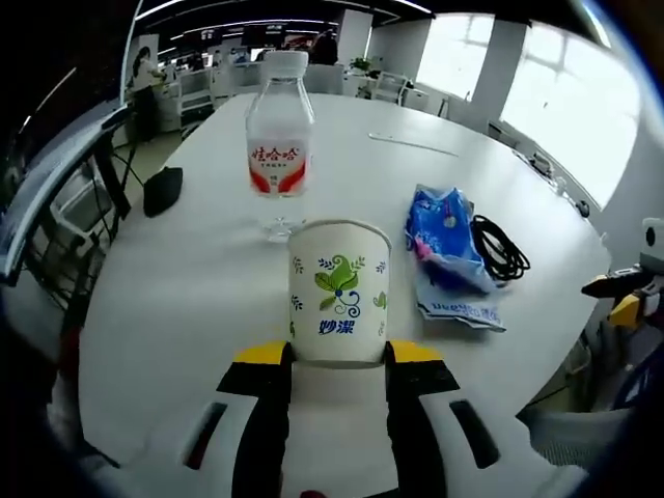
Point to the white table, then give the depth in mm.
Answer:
(156,300), 147 mm

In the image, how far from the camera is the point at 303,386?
5.22 inches

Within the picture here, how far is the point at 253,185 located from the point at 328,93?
101.9 cm

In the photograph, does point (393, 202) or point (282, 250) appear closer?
point (282, 250)

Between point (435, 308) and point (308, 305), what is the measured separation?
126 mm

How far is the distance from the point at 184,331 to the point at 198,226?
0.12 m

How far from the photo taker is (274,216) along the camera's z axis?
0.620 feet

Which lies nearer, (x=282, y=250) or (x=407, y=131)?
(x=282, y=250)

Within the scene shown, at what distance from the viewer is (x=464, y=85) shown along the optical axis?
7.659 ft

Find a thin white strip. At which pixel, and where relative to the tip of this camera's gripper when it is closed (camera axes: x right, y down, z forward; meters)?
(413, 143), offset (0.197, -0.319, 0.376)

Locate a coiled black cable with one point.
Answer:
[499,249]

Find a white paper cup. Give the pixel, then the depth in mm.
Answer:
[337,296], 92 mm

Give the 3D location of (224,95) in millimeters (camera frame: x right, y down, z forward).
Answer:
(-1556, -2075, 2170)

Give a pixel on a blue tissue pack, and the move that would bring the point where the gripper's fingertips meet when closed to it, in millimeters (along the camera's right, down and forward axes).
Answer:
(445, 243), offset (119, -55, 93)

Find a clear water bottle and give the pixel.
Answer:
(279, 130)

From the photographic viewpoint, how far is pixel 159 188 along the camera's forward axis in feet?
0.69

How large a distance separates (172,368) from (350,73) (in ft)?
12.07

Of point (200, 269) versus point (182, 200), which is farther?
point (182, 200)

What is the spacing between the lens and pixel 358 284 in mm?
95

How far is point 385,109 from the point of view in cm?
77.2

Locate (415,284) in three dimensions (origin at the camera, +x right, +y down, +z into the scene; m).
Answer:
(0.074, 0.036, 0.200)

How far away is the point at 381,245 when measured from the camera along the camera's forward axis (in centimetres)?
10.7

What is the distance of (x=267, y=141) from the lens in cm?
13.4
